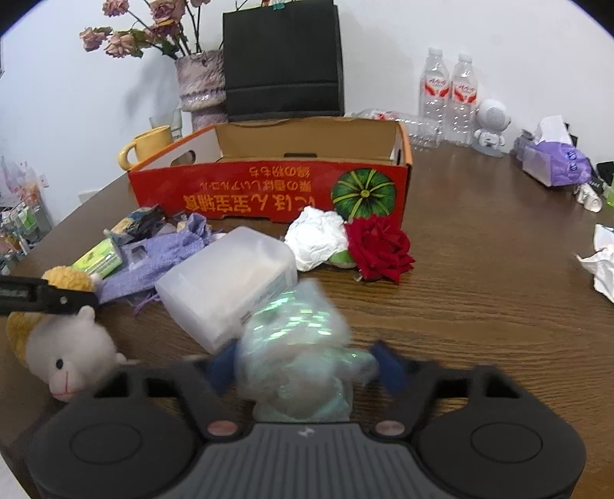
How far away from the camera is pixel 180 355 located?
17.6cm

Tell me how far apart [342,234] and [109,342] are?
0.195 meters

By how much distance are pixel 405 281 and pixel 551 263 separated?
0.606 feet

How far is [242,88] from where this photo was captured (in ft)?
1.669

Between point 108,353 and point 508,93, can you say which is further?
point 508,93

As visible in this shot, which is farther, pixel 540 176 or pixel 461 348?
pixel 540 176

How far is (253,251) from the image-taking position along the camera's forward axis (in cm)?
19.1

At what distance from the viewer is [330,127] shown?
1.344ft

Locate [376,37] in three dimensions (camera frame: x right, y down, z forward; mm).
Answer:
(155, -537, 460)

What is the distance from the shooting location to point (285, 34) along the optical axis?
0.419 m

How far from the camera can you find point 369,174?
0.231 metres

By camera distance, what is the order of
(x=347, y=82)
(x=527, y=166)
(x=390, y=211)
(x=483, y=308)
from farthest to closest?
(x=347, y=82), (x=527, y=166), (x=390, y=211), (x=483, y=308)

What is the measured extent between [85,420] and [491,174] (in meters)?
0.561

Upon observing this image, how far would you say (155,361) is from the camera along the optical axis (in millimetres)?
172

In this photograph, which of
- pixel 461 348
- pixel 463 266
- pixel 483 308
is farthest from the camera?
pixel 463 266

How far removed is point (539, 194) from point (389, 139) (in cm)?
28.2

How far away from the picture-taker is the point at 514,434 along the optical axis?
44mm

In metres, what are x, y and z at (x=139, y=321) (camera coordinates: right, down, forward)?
(-0.136, 0.036, 0.201)

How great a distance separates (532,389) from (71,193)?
5.376 ft

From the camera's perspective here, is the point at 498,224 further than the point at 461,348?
Yes

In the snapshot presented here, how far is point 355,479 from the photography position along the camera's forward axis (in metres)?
0.041

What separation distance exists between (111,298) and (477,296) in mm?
313

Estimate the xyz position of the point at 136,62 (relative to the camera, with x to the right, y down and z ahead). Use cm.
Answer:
(-53.2, -66.8, 57.6)
